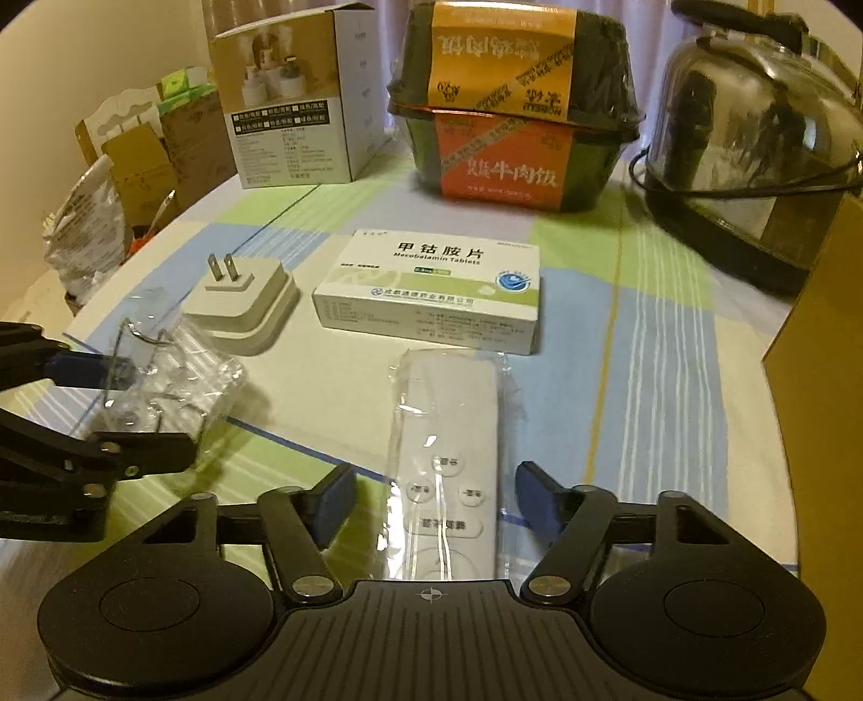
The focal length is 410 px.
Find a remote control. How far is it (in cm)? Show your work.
Pixel: (447, 444)
Endpoints: (397, 465), (498, 467)
Size in pixels = √((498 − 397)² + (467 − 465)²) = 101 px
Actual size ≈ 3.9 cm
Depth = focal length × actual size ÷ size in pixels = 410 × 3.9 ÷ 101 = 15.8 cm
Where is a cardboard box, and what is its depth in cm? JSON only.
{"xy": [459, 290], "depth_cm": 20.8}
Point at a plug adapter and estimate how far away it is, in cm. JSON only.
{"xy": [244, 308], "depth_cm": 20.3}
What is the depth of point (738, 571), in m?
0.05
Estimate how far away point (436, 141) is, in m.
0.28
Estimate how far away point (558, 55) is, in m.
0.20
